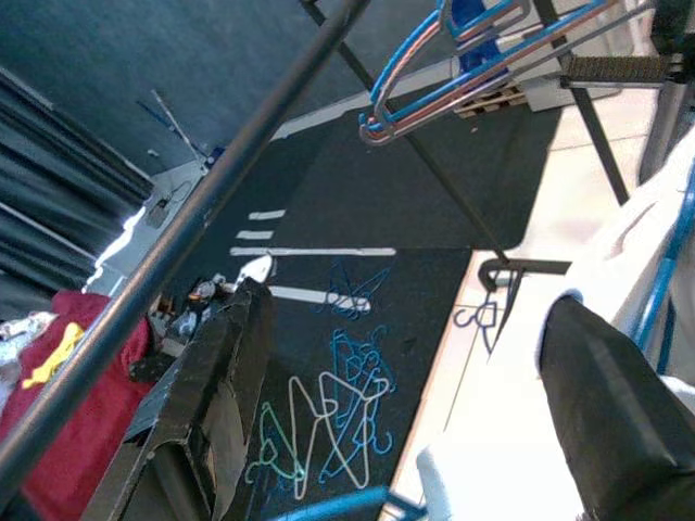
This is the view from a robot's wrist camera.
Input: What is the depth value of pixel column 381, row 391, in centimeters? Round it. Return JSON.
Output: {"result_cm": 119}
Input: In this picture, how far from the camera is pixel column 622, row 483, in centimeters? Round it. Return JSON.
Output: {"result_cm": 7}
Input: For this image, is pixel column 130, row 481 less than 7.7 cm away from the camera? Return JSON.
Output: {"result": true}
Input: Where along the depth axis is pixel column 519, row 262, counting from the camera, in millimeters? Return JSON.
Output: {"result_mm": 1035}
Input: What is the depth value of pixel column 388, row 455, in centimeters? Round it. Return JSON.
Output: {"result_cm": 107}
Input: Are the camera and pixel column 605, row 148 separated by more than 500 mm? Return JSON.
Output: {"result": true}
